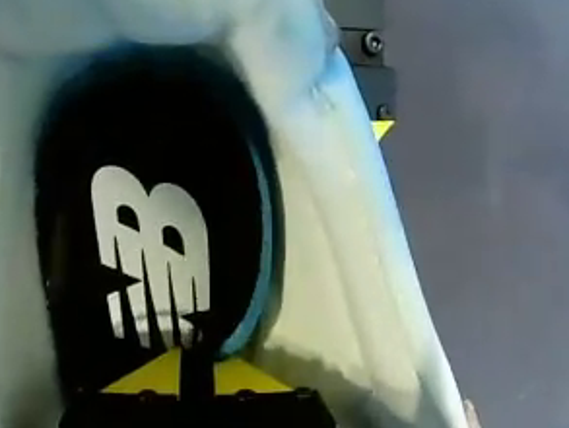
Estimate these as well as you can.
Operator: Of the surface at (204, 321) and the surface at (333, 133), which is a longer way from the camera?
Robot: The surface at (204, 321).
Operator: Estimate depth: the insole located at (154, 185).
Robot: About 92 millimetres from the camera.
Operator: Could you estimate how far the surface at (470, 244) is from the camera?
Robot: The surface at (470, 244) sits about 161 millimetres away.
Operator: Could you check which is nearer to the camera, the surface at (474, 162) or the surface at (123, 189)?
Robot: The nearer one is the surface at (123, 189).
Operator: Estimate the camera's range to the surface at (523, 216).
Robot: I'd say 168 millimetres.
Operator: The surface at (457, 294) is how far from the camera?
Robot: Maybe 158 millimetres.
